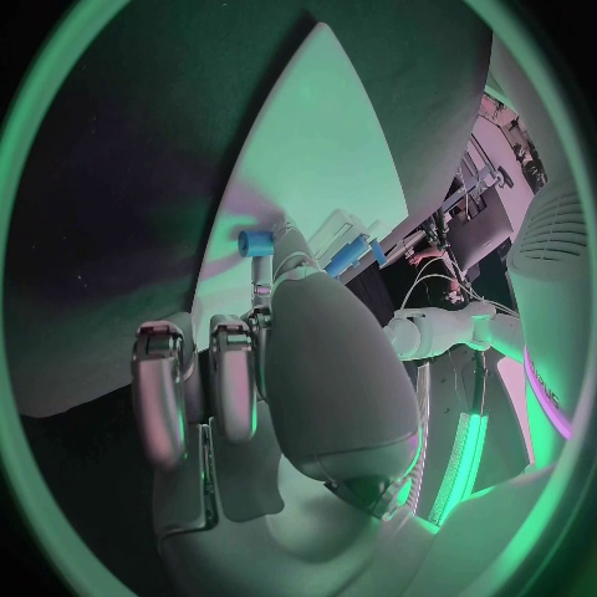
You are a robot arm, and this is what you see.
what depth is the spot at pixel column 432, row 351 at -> 0.338 meters from the camera.
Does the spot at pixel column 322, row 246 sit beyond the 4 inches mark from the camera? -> yes
